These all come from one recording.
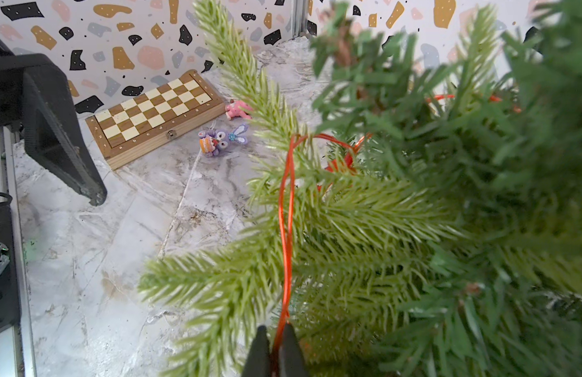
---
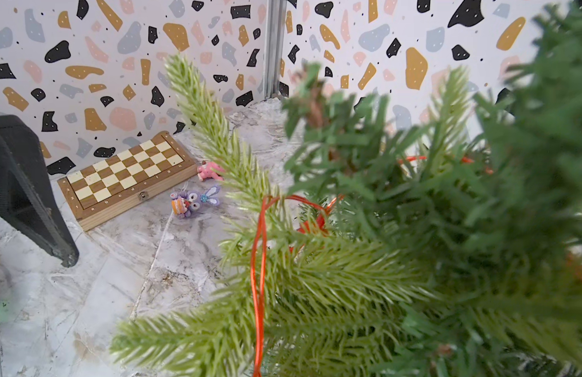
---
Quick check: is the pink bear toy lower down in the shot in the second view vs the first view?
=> yes
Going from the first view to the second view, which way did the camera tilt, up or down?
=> up
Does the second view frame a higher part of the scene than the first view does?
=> yes
